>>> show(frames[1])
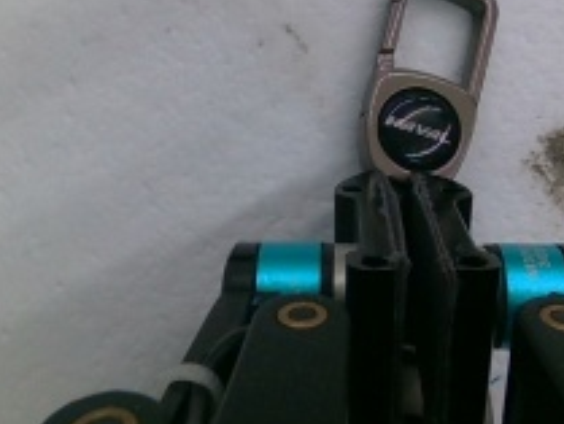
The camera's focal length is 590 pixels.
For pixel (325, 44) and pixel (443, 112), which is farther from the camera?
pixel (325, 44)

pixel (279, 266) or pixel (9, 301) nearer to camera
pixel (279, 266)

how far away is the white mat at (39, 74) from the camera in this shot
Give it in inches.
~4.3 in

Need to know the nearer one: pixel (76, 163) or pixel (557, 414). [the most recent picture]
pixel (557, 414)

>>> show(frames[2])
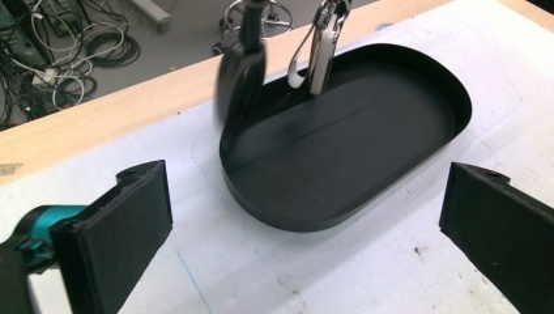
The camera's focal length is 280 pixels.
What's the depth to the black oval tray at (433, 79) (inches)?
~14.0 in

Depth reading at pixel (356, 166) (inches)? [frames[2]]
~11.3 in

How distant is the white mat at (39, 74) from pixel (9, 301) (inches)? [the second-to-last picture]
~1.6 in

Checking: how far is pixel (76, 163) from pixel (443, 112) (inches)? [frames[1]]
~2.6 in

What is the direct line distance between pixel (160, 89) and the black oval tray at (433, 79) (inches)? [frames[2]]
~13.4 in

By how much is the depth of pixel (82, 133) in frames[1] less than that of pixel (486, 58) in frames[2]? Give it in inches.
12.9 in

